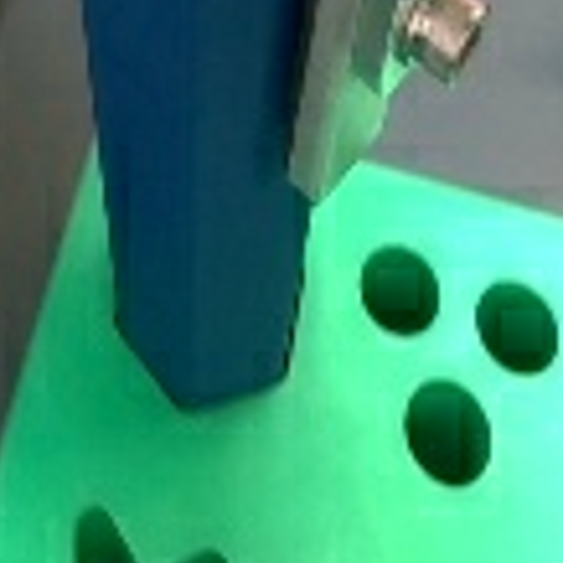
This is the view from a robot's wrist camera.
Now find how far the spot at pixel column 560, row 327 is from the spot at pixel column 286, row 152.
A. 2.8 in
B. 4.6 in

B.

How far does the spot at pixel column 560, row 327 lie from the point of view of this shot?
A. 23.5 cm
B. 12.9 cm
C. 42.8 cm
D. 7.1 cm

A.

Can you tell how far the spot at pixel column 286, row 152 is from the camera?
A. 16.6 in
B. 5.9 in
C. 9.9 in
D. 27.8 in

B.

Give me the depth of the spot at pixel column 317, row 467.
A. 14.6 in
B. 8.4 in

B.

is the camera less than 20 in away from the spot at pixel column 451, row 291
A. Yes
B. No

A.

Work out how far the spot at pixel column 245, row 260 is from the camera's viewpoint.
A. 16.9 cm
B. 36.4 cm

A.

